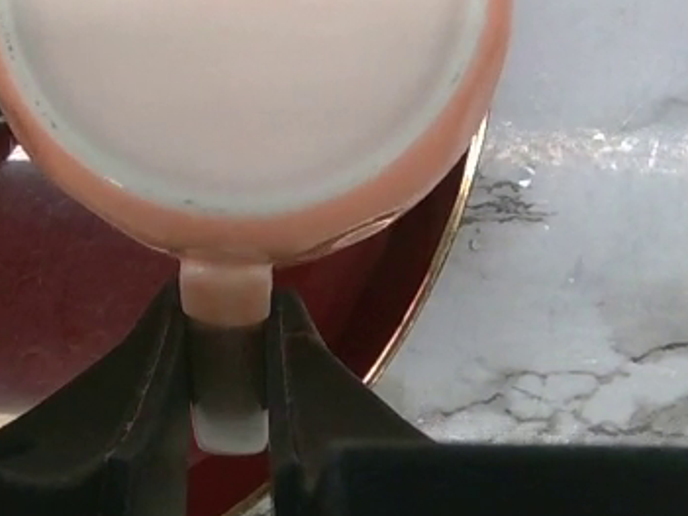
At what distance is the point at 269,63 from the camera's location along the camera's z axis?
10.5cm

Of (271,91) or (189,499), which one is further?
(189,499)

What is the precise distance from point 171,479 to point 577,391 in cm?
14.5

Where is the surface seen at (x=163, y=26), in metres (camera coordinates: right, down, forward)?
(-0.025, -0.032, 0.104)

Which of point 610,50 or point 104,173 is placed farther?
point 610,50

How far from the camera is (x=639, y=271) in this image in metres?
0.214

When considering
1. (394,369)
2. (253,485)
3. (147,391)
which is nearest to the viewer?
(147,391)

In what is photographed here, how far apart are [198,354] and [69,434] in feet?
0.159

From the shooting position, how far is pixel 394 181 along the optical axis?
0.109 metres

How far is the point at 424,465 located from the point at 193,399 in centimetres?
10.3

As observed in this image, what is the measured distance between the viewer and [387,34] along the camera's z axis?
10.7cm

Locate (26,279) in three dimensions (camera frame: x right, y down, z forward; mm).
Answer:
(-86, 6, 200)

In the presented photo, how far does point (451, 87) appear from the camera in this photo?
10.8 centimetres

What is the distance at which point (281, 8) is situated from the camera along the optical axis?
0.105m

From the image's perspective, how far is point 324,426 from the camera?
8.3 centimetres

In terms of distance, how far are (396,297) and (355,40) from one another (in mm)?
93

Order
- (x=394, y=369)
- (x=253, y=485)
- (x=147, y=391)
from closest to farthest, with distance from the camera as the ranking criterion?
(x=147, y=391) < (x=253, y=485) < (x=394, y=369)

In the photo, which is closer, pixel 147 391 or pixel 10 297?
pixel 147 391

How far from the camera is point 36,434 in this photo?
0.078 metres

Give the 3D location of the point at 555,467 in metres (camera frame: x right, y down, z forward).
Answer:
(0.009, 0.009, 0.035)

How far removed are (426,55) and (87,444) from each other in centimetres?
6.8

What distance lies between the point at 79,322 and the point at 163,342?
104 millimetres

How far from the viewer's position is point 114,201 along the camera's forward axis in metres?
0.106
